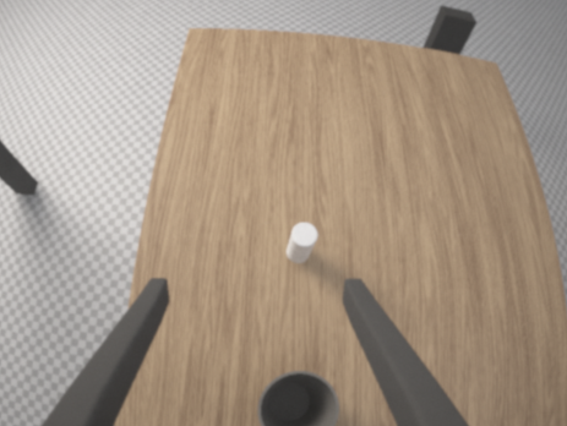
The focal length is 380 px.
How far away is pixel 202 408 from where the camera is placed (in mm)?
431

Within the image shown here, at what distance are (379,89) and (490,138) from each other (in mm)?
241

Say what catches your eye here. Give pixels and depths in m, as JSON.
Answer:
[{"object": "cylinder", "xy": [301, 242], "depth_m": 0.455}, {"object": "cup", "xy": [298, 409], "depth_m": 0.438}]

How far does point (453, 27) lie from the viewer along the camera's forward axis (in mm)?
1225

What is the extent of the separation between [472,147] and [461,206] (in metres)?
0.133

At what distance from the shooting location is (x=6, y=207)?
1399mm

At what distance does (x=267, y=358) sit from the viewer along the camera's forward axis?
46.6 centimetres

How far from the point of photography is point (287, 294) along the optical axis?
503 mm

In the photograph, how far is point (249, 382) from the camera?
45.1 centimetres

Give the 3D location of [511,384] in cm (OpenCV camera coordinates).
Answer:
(35.0, 26.6, 46.5)

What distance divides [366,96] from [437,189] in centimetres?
21.4

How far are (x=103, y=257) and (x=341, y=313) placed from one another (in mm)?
1171

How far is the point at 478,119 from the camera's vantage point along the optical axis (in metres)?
0.664

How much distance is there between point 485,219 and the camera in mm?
574

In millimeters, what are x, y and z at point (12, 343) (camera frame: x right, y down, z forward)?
(-1067, 547, 1173)
